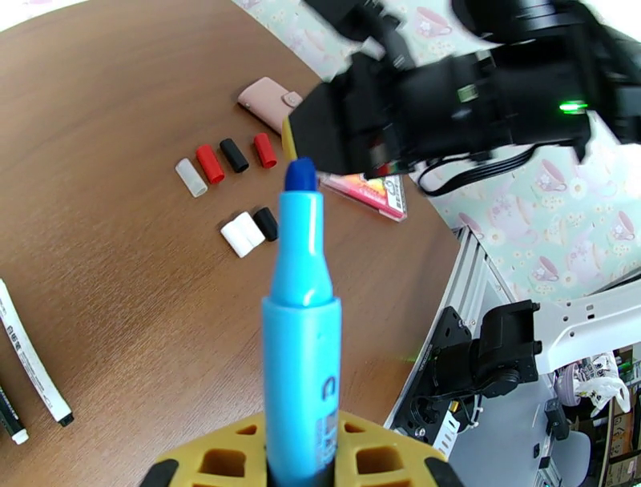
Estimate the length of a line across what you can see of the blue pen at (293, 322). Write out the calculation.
Actual span ≈ 1.3 cm
Endpoints: (263, 322), (340, 322)
Span in the image = 340 − 263 = 77 px
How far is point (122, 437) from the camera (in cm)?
18.7
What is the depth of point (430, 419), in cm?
32.8
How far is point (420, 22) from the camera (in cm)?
42.7
